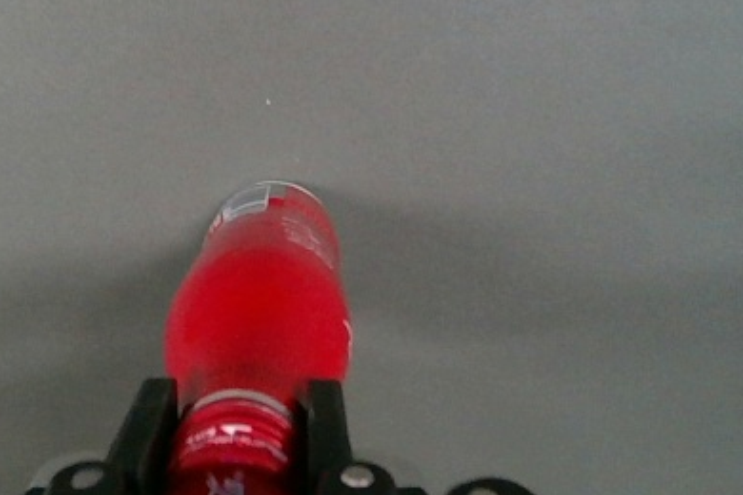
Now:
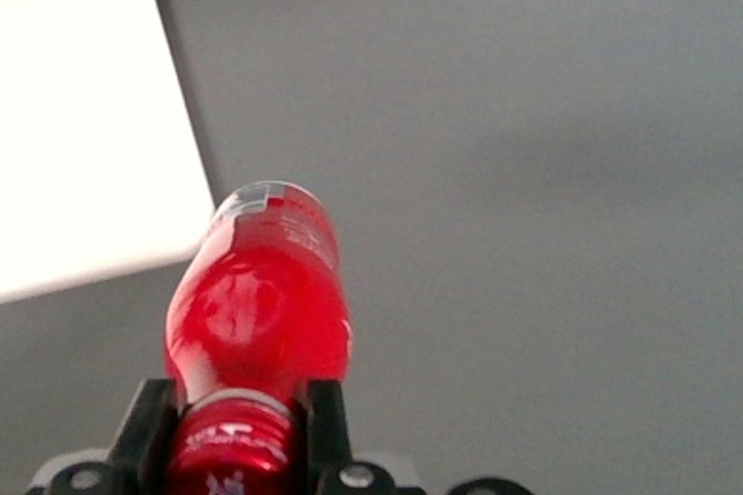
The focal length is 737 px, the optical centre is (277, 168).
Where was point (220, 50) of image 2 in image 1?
out of view
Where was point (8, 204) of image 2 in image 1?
out of view
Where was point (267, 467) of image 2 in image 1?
moved
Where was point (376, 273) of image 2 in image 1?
[65, 278]
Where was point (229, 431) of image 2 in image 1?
moved
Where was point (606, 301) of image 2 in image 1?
[463, 377]
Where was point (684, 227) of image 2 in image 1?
[609, 262]
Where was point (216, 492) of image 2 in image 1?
moved
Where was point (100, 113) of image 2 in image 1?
out of view
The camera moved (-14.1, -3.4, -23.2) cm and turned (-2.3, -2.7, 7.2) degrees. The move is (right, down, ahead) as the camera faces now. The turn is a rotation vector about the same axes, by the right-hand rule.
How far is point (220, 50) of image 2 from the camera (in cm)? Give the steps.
Match in image 1: out of view, so can't triangulate
Depth ≈ 51.5 cm
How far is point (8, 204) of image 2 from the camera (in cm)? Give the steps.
Match in image 1: out of view, so can't triangulate
Depth ≈ 54.2 cm
